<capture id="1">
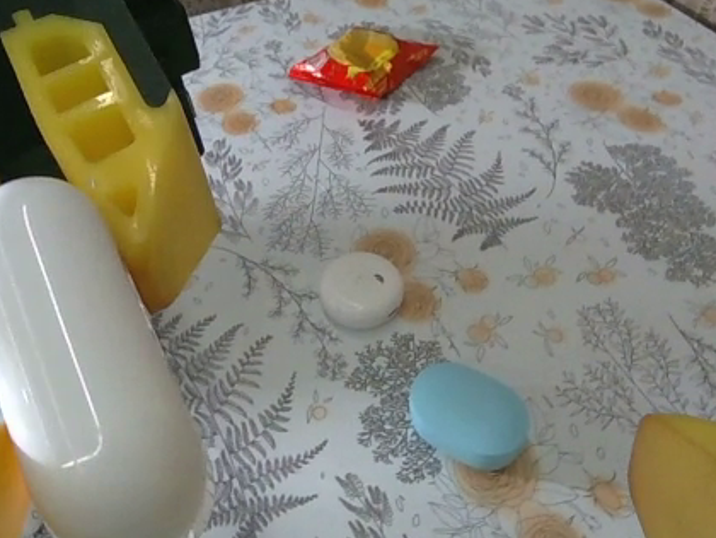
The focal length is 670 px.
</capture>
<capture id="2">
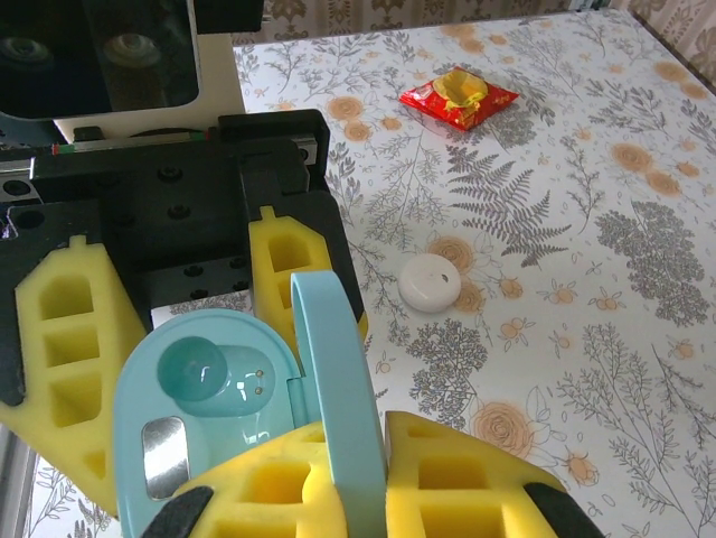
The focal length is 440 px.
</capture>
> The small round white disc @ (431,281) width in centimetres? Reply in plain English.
Measured across, the small round white disc @ (431,281) comes to 5.0 cm.
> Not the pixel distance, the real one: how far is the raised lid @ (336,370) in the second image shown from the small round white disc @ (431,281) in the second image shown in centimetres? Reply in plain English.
The estimated distance from the small round white disc @ (431,281) in the second image shown to the raised lid @ (336,370) in the second image shown is 27.8 cm.
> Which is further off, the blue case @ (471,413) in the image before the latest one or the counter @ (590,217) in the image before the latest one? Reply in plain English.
Of the blue case @ (471,413) in the image before the latest one and the counter @ (590,217) in the image before the latest one, the camera is farther from the counter.
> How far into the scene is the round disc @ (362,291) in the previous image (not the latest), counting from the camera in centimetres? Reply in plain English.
From where the picture was taken, the round disc @ (362,291) in the previous image (not the latest) is about 38.1 cm away.
